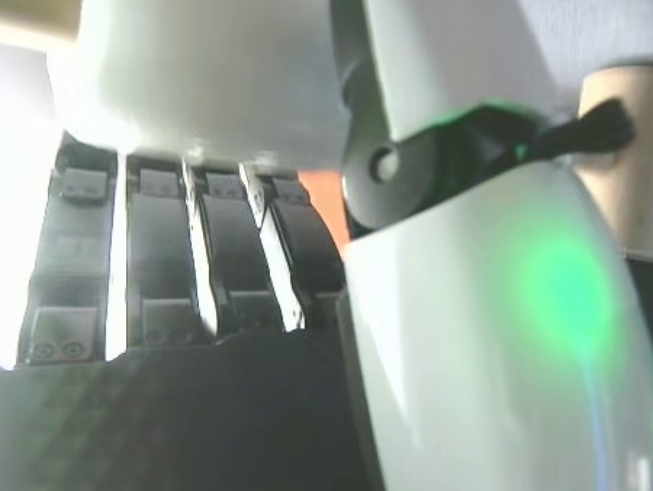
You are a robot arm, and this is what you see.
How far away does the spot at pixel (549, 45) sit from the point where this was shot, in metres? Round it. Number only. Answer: 0.18
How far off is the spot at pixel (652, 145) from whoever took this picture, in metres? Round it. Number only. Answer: 0.17
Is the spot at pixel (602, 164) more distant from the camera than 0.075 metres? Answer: yes
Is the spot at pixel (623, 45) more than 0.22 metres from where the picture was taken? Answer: no
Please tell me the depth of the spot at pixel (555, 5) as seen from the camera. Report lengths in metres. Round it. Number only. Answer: 0.16
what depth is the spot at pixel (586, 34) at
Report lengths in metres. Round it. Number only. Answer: 0.17
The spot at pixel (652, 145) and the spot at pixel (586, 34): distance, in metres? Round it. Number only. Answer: 0.05
